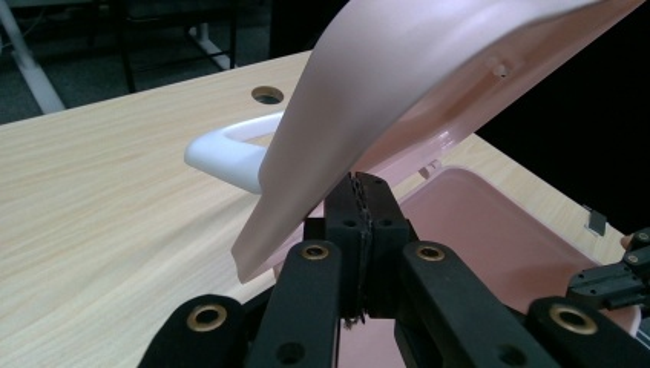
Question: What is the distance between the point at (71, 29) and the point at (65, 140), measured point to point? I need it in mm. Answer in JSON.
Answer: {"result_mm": 1642}

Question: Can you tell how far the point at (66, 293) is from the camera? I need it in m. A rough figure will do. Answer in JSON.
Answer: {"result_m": 0.27}

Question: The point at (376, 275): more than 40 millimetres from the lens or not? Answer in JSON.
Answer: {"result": true}

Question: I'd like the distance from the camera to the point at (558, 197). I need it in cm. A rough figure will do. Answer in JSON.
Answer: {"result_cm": 49}

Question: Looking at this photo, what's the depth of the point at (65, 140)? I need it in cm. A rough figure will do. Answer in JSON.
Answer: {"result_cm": 37}

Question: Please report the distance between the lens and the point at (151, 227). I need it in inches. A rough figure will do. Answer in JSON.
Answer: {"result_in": 13}

